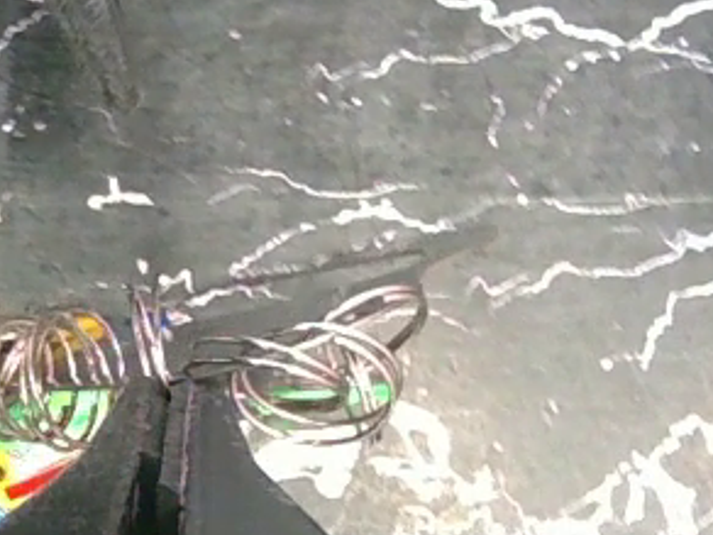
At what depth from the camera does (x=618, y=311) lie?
0.284 metres

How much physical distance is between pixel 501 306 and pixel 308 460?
64mm

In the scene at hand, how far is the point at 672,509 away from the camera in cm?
27.7

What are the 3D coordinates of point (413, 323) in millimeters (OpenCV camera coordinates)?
(14, 14, 275)

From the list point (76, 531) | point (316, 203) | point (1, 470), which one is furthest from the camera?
point (316, 203)

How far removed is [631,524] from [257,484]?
19.6 centimetres

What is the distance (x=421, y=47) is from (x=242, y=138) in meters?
0.054

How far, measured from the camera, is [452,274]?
28.2cm

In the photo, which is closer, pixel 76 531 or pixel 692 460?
pixel 76 531

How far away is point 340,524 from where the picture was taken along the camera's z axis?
268mm

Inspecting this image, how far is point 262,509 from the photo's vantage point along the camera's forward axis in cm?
9.5

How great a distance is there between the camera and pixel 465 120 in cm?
28.9

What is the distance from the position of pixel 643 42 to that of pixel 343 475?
0.464 feet

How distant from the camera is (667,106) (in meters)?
0.295

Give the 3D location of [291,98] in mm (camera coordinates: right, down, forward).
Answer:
(-18, -45, 285)

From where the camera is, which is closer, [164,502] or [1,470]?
[164,502]

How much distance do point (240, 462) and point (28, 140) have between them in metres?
0.194

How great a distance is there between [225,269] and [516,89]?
0.302 ft

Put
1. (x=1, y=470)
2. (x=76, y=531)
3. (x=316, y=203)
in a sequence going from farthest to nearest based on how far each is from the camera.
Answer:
1. (x=316, y=203)
2. (x=1, y=470)
3. (x=76, y=531)

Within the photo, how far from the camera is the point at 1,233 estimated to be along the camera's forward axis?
272mm

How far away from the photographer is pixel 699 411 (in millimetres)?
282

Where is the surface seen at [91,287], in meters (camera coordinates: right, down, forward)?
(-0.070, 0.005, 0.272)

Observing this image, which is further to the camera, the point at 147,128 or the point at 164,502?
the point at 147,128
